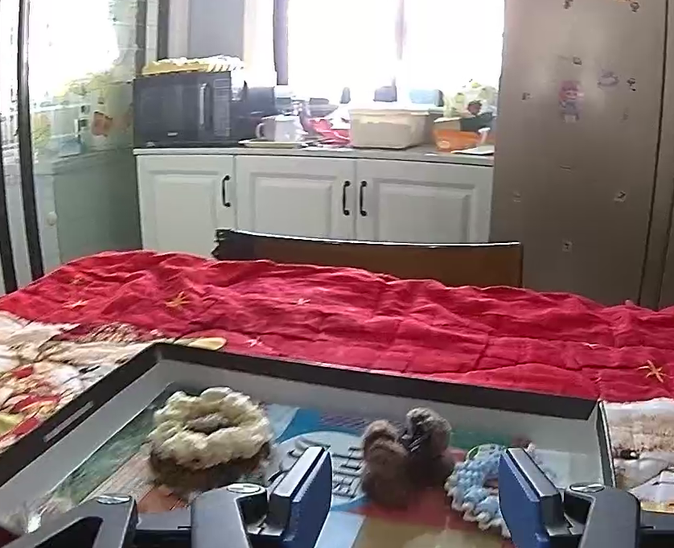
Tell me: the tray at 386,384 or the blanket at 500,323, which is nearer the camera?
Answer:
tray
Find the distance between the tray at 386,384 and the blanket at 500,323. (in cm) Number only.
Answer:
21.4
Is the camera closer to the spot at 295,63 than to the spot at 24,85? (yes/no)
Answer:
No
how far away is the spot at 227,310 from the camera in this shot
(in cm) Number only.
Answer:
59.6
Estimate the camera's range to the spot at 534,348. (in cm) Number only.
Answer:
50.1
Let me check the distance from the spot at 295,63 to the spot at 622,521. (in cm) Number only.
Answer:
249.6
What is the distance between the spot at 300,117 and the spot at 24,85, measured point to point in cm? Number only.
Answer:
99.4
